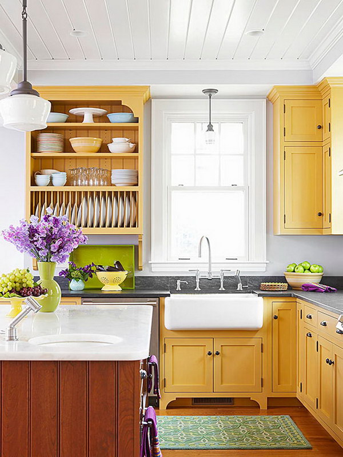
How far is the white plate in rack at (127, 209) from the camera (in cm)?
468.8
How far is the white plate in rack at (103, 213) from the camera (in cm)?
467.6
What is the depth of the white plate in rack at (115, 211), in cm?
468.4
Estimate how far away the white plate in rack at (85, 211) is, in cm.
467.2
